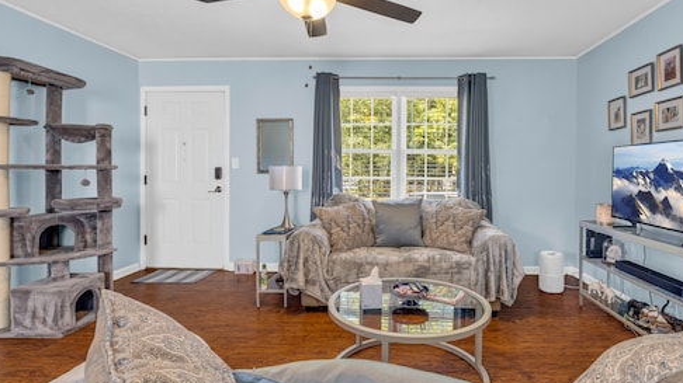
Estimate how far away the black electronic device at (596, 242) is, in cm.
310.4
